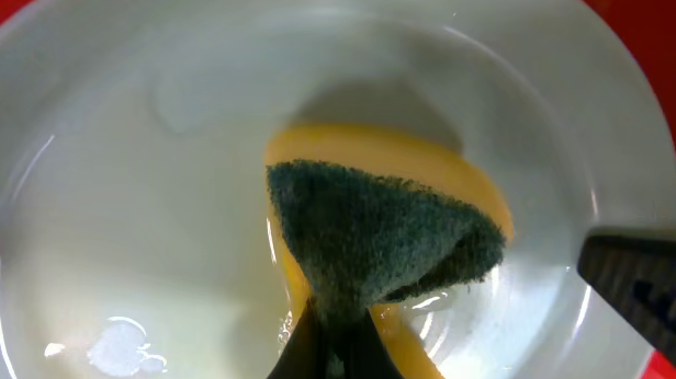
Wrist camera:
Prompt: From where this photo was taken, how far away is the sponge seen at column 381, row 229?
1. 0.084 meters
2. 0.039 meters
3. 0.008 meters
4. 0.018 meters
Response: 1

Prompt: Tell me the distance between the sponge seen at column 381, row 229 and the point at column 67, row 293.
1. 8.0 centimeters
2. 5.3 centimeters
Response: 1

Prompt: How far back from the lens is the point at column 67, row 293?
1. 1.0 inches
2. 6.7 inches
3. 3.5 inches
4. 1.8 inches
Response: 3

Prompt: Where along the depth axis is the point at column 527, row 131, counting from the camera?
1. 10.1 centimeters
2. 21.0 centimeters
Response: 1

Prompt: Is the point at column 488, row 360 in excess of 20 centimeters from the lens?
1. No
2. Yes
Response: 1

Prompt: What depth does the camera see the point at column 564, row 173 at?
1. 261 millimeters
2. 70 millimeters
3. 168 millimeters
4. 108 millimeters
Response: 4

